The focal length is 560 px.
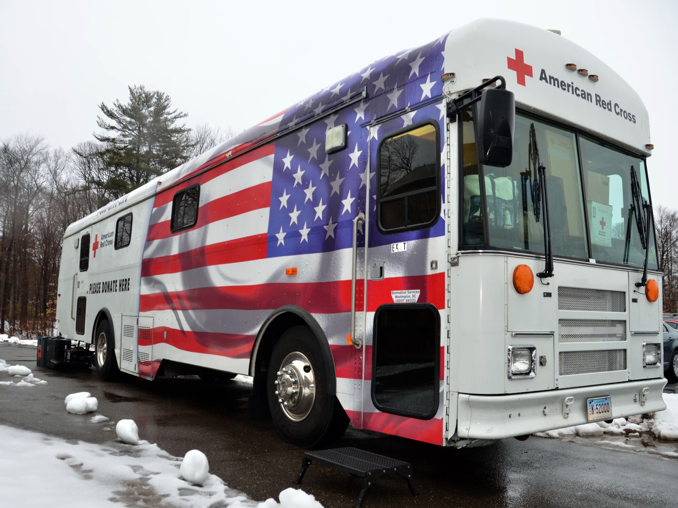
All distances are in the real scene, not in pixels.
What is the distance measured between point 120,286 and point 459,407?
7.26m

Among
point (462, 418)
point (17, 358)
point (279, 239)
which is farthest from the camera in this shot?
point (17, 358)

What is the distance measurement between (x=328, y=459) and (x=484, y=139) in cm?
238

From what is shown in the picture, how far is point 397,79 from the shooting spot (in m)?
4.39

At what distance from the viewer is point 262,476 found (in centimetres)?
434

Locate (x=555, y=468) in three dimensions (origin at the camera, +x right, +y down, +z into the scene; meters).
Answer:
(1.89, 1.88, 4.89)

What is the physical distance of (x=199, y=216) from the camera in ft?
23.2

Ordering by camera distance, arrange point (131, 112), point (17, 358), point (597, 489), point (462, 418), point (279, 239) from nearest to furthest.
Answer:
point (462, 418), point (597, 489), point (279, 239), point (17, 358), point (131, 112)

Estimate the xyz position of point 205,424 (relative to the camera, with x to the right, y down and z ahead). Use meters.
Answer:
(-1.54, 1.96, 6.43)

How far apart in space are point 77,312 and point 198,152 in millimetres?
24669

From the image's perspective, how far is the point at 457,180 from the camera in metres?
3.81

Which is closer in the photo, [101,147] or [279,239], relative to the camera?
[279,239]

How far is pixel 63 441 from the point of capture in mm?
5133

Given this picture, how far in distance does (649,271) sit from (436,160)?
7.52 ft

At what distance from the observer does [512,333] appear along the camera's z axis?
3.64 m

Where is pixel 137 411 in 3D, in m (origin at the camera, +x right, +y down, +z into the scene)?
(-2.56, 2.00, 7.09)

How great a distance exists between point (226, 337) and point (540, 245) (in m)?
3.59

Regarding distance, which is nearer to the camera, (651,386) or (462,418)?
(462,418)

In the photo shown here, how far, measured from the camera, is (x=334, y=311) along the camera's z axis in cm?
468

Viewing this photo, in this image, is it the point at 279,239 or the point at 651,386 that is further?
the point at 279,239

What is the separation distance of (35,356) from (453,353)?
14.4m

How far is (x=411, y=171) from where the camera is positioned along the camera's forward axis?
419cm

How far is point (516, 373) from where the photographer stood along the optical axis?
3.65m
